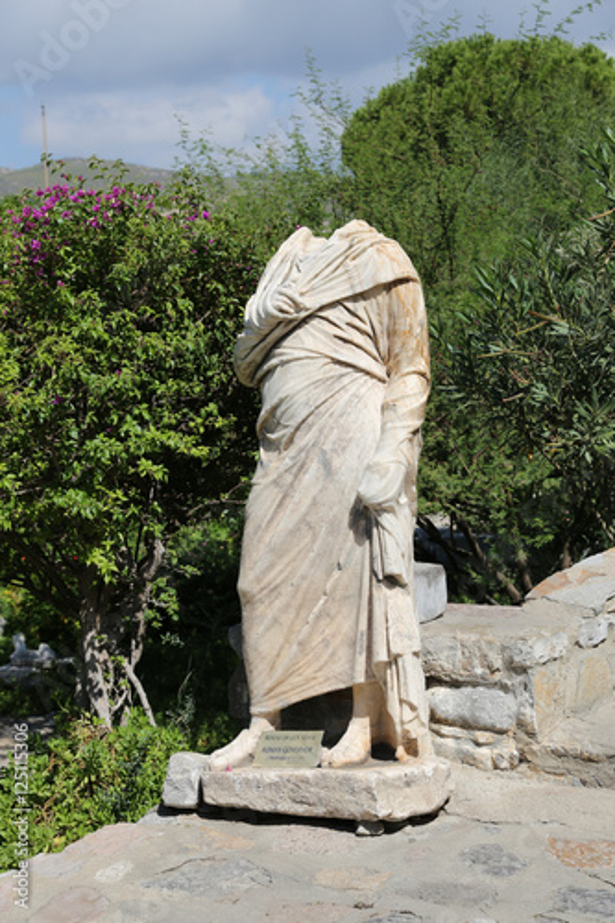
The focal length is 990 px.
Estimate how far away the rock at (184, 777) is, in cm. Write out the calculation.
Edges: (189, 752), (178, 810)
Real span ≈ 23.0 cm
Span in the image = √((189 − 178)² + (810 − 752)²) = 59 px
Depth = focal length × real span ÷ span in the image = 990 × 23.0 ÷ 59 = 385.9 cm
